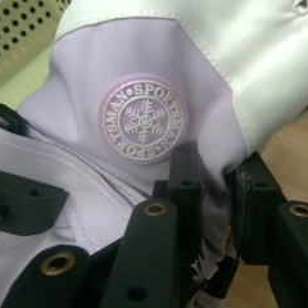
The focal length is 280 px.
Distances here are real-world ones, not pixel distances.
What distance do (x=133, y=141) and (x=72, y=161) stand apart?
2.2cm

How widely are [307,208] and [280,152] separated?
181 millimetres

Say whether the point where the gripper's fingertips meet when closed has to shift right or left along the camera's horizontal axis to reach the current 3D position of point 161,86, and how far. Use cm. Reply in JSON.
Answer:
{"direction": "left", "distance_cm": 1.9}

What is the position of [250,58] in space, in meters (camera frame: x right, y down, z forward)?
(0.030, -0.029, 0.082)

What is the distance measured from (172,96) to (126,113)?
16 mm

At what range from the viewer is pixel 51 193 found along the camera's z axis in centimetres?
9.4

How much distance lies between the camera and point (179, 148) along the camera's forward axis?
0.313ft

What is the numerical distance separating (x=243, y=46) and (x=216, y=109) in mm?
21

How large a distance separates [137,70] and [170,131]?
2.2 centimetres

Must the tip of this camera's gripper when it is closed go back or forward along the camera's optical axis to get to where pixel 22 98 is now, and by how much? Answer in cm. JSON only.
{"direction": "forward", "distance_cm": 27.4}

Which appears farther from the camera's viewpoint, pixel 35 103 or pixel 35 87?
pixel 35 87

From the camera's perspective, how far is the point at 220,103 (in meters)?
0.089

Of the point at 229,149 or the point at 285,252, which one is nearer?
the point at 285,252

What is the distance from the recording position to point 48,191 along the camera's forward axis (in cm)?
9.4

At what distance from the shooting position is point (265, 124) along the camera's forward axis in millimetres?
86

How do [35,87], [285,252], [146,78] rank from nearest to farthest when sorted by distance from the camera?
1. [285,252]
2. [146,78]
3. [35,87]

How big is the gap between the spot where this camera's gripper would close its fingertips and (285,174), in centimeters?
14.2

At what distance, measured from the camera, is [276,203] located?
0.239 ft

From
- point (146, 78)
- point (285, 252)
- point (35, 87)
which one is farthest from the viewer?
point (35, 87)

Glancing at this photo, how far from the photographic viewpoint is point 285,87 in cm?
8.0

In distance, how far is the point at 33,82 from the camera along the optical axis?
0.395 meters

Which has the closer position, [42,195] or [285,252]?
[285,252]

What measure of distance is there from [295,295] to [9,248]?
89mm

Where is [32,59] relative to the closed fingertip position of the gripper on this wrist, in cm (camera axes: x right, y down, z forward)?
(-19.3, -14.2, 30.8)

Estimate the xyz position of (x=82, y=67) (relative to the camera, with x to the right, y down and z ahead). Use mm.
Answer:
(-22, -27, 90)

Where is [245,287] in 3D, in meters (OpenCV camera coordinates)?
(0.064, 0.093, 0.187)

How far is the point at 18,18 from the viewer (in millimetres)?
387
